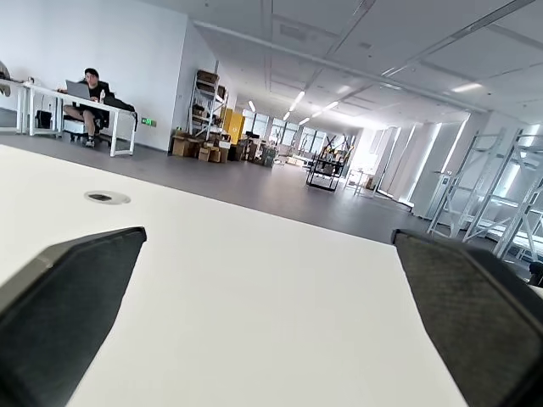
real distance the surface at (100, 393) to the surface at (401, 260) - 14.5 cm.
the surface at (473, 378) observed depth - 5.9 cm.
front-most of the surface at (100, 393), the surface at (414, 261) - The surface at (414, 261).
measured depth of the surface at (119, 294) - 8.3 cm.
